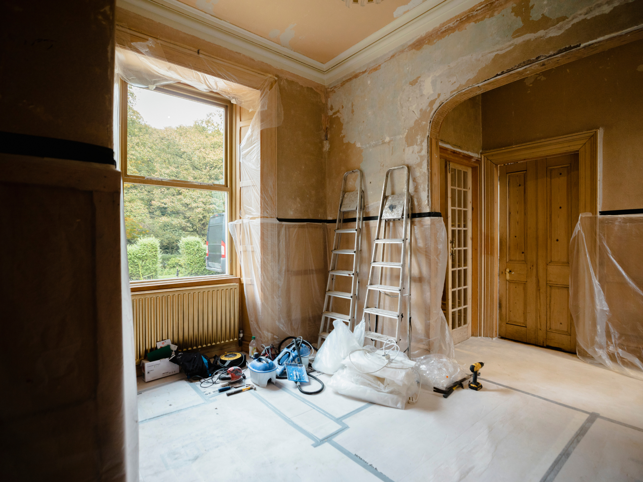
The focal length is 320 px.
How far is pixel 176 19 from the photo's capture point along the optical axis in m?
2.90

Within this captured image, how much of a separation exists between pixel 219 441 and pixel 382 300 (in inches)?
77.3

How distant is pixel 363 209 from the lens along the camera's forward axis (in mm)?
3595

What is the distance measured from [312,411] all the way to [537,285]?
304cm

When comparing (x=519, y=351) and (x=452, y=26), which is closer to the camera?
(x=452, y=26)

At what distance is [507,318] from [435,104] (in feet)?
9.11

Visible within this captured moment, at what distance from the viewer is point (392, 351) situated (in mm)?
2846

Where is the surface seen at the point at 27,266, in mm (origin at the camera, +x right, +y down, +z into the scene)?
(-630, 55, 702)

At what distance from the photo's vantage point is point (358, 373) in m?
2.53

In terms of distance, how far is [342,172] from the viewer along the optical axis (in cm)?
384

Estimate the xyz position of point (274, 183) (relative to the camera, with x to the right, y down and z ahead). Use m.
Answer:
(-0.50, -0.62, 3.50)

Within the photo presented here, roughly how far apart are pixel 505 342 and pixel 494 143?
2.46 metres

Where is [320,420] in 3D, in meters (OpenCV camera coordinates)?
(0.00, 1.24, 2.23)

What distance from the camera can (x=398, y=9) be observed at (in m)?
2.88

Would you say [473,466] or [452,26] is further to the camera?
[452,26]

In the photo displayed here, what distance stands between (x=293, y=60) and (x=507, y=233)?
10.8 feet

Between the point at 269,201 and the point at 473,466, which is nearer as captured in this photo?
the point at 473,466

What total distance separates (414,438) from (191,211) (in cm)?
286

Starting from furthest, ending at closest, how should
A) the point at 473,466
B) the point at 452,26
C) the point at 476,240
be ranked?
the point at 476,240 → the point at 452,26 → the point at 473,466

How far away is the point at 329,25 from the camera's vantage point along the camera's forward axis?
3.09m

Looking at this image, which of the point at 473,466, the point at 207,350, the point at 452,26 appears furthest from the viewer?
the point at 207,350

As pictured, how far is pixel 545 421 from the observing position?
2160 mm

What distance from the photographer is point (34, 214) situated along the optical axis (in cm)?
71
